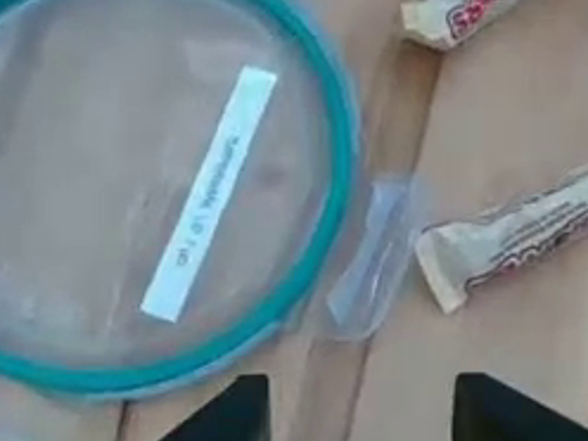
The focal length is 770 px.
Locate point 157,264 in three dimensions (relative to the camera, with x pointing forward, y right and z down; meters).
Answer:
(0.265, -0.047, 0.015)

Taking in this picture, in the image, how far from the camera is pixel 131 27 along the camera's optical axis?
11.74 inches

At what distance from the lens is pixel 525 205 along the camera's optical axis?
0.854 feet

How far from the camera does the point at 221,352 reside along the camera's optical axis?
0.804ft

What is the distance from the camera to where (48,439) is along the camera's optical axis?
0.246 m

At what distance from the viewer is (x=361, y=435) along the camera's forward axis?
243 mm

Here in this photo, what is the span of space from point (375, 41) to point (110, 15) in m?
0.102

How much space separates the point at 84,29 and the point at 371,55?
0.110 meters

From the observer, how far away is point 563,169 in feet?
0.903

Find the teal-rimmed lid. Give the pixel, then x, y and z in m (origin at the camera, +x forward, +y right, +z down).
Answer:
(110, 186), at (0.280, -0.066, -0.012)

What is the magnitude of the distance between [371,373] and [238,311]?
0.049m

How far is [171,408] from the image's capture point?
24.7 centimetres

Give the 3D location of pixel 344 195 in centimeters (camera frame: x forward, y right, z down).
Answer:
(26.3, 1.7, -0.8)

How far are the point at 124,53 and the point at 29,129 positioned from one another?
4.5 centimetres

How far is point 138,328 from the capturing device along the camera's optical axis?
0.843 ft
